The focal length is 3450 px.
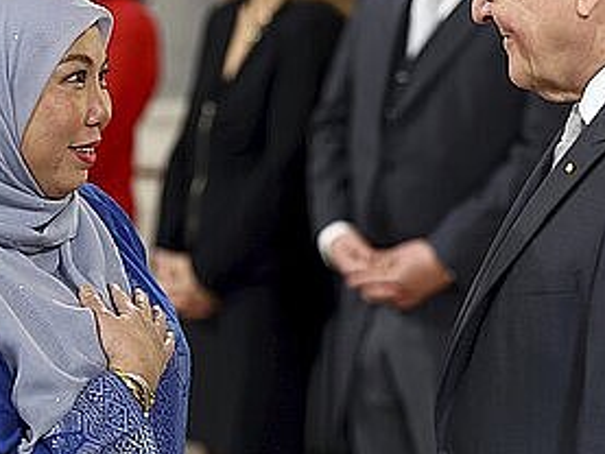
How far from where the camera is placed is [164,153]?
7.90 meters

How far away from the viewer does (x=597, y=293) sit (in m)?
3.17

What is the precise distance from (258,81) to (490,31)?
1.87ft

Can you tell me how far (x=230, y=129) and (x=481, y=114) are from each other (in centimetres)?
62

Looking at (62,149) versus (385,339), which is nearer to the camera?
(62,149)

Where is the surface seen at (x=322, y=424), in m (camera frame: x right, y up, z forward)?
(0.03, -0.35, 6.09)

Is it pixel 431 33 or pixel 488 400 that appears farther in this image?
pixel 431 33

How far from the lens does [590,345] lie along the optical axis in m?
3.18

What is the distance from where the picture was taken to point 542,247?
129 inches

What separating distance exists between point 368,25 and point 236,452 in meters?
0.78

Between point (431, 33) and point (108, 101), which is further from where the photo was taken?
point (431, 33)

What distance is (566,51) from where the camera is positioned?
3.32 meters

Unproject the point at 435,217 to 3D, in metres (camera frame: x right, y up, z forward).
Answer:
(0.21, 0.02, 5.53)

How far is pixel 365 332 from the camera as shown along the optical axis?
564cm

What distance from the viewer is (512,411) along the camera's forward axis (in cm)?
333

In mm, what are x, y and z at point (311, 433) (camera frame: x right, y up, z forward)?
(15, -366, 6117)

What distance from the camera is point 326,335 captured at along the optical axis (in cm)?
605

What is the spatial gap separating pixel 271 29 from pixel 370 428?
0.74 m

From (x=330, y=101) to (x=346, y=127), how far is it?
0.05 meters

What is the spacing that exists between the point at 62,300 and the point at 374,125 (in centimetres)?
233

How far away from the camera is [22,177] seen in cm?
331
